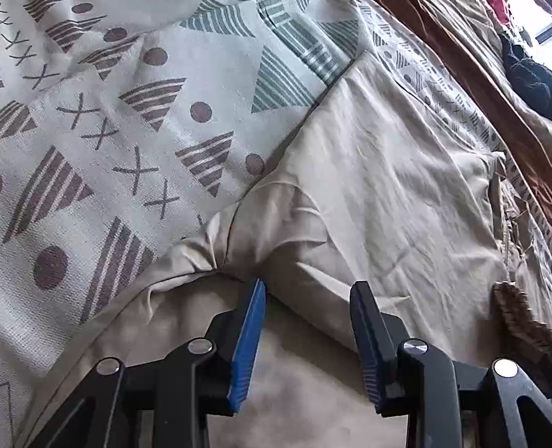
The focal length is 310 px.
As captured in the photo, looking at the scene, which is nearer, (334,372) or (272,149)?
(334,372)

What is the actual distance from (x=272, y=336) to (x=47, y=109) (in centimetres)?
14.5

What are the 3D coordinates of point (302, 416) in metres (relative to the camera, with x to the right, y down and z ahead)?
(0.010, 0.086, 0.120)

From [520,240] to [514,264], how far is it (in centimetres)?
7.8

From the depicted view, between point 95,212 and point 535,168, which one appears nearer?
point 95,212

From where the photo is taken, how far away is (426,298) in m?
0.201

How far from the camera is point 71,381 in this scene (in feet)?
0.267

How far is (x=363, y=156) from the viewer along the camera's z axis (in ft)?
0.713

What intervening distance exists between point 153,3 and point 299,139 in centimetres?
15.1

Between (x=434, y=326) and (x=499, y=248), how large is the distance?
0.185 meters

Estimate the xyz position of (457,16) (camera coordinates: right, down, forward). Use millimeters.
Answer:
(498, -584, 620)

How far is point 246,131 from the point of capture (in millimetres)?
179

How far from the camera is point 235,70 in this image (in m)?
0.190

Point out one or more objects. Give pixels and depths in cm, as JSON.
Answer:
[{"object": "patterned blanket", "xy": [69, 80], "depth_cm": 11.4}, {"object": "beige jacket", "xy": [387, 191], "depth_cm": 21.7}]

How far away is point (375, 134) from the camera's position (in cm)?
23.7

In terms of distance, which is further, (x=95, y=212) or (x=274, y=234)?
(x=274, y=234)

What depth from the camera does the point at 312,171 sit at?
16.6cm

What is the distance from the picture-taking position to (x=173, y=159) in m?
0.141
